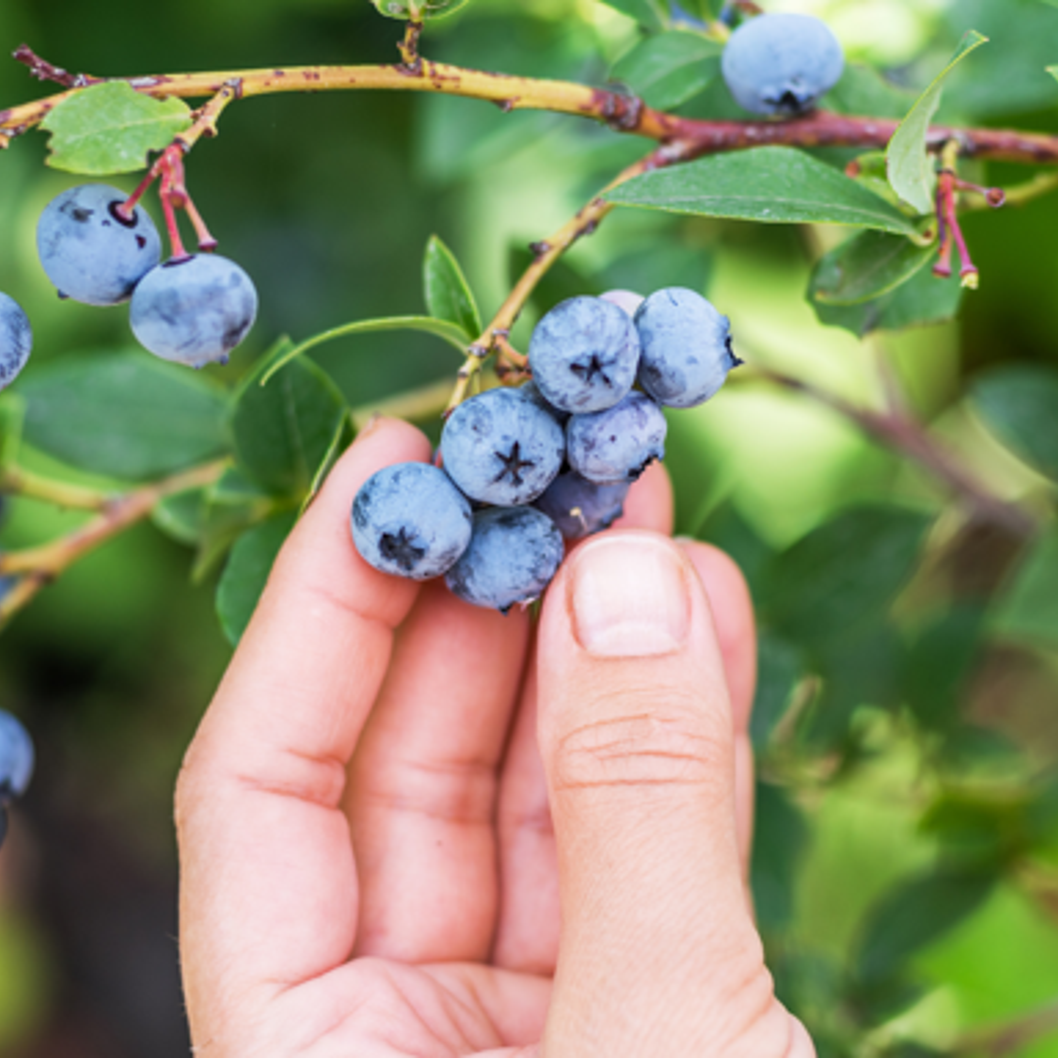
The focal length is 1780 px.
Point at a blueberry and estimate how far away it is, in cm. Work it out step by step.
Position in the image: (781, 64)
Edges: (725, 81), (838, 48)
Size in pixels = sqrt((838 - 725)^2 + (81 - 48)^2) = 118 px
Physical size: about 1.5 cm
Depth = focal length * physical size / size in pixels = 1780 * 1.5 / 118 = 22.6 cm
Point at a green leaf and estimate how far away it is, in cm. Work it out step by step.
Position in the image: (761, 191)
Edges: (610, 191), (899, 208)
Size in pixels = sqrt((899 - 610)^2 + (208 - 191)^2) = 289 px
Physical size: about 3.4 cm
Depth = focal length * physical size / size in pixels = 1780 * 3.4 / 289 = 20.9 cm
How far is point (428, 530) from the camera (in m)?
0.21
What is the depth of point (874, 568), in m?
0.33
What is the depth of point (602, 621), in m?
0.22
